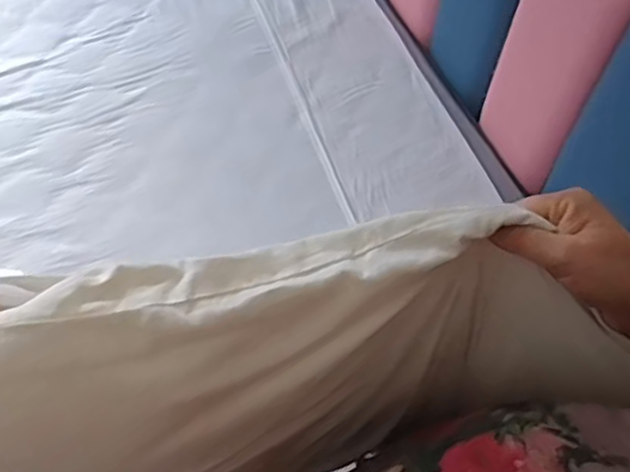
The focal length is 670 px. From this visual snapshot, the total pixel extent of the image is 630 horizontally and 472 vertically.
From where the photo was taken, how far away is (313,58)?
134.1 cm

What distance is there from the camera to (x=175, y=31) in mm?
1389

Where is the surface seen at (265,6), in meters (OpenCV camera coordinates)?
(-0.108, -0.503, 1.418)

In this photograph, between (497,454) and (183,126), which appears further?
(183,126)

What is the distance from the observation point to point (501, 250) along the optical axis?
0.454m

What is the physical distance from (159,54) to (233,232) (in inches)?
17.44

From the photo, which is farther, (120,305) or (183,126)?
(183,126)

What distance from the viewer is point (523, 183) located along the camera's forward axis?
4.018 feet

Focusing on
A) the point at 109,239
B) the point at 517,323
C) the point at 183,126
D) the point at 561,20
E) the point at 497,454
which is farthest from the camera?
the point at 183,126

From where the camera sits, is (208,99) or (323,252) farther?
(208,99)

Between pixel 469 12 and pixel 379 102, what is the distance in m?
0.239

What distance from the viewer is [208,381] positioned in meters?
0.439

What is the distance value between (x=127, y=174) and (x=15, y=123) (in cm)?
24.9

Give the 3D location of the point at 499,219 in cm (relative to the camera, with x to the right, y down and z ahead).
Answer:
(12.0, -1.2, 43.8)

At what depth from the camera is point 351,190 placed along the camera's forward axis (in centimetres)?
117.9

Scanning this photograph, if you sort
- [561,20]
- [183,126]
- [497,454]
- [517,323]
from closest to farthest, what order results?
[497,454] < [517,323] < [561,20] < [183,126]

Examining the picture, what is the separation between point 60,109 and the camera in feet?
4.201

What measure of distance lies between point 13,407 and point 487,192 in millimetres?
922

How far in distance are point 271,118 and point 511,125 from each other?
448 mm

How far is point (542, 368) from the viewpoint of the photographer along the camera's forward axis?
49.5 centimetres

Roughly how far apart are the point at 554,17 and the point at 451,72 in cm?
32.5

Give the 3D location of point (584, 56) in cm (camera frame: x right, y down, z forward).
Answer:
(41.3, -27.7, 99.5)

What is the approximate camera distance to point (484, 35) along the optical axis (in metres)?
1.201
